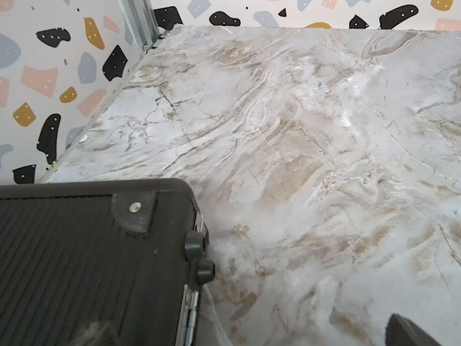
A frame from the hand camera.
**Question:** Does reaching the black case at (27, 292) mean moving the hand left or right? Reply in plain English.
**Answer:** For the black case at (27, 292), it's left.

